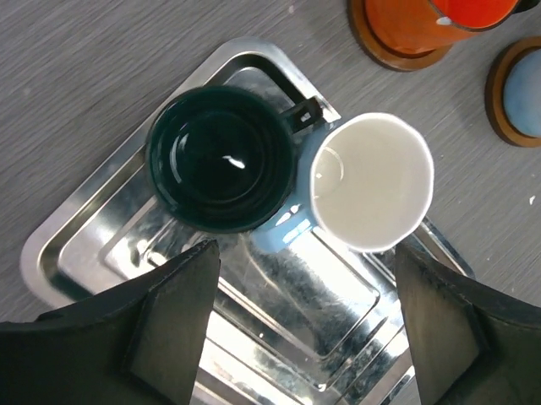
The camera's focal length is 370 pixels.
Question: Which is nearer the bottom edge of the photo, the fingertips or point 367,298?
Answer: point 367,298

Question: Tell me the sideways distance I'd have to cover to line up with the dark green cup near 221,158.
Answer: left: 6.9 centimeters

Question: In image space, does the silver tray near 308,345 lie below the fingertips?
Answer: yes

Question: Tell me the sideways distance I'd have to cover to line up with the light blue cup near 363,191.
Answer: right: 3.9 centimeters

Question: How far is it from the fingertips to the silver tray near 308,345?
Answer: approximately 23.1 centimeters

